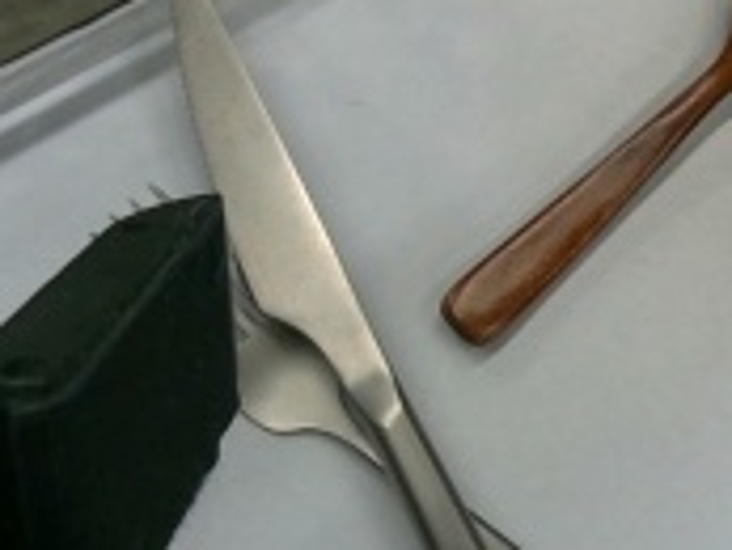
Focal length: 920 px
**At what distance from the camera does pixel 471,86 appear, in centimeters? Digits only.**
24.3

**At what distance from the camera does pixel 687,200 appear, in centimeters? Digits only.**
23.1

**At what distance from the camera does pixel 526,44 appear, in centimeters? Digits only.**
24.8

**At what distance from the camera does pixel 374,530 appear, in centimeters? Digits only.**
20.1

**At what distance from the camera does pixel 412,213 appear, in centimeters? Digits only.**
22.9

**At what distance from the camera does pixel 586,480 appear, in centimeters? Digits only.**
20.5

